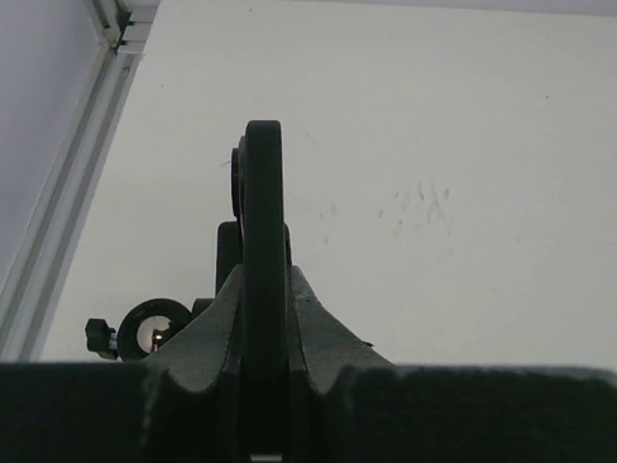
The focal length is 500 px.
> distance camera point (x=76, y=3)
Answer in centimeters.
Approx. 46.0 centimetres.
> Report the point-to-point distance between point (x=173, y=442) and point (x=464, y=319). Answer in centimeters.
Approx. 33.5 centimetres.
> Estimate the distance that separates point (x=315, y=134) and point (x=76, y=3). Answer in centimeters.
Approx. 27.2 centimetres.
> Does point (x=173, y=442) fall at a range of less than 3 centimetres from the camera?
No.
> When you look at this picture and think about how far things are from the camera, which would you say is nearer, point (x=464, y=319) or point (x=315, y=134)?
Point (x=464, y=319).
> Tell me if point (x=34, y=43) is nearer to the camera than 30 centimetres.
No.
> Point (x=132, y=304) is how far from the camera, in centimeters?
Approx. 35.6 centimetres.
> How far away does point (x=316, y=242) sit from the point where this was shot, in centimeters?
Approx. 38.1 centimetres.
